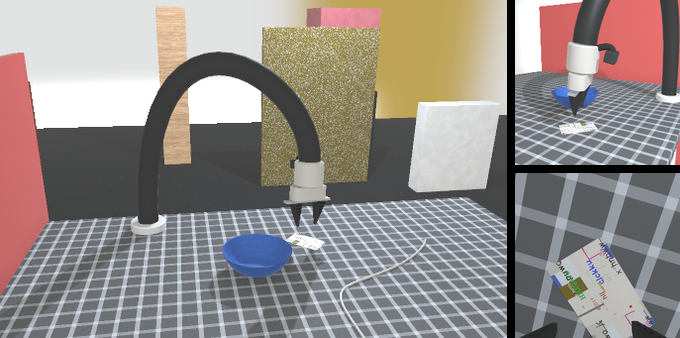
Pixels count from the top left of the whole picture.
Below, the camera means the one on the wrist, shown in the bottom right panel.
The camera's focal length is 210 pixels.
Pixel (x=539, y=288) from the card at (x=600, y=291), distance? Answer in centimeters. 5.2 centimeters
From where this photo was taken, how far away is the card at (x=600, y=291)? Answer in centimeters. 17.4 centimeters
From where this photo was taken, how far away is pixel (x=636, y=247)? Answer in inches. 6.4 inches
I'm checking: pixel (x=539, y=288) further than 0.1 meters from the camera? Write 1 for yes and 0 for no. 1
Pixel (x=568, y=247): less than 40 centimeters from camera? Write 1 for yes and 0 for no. 1
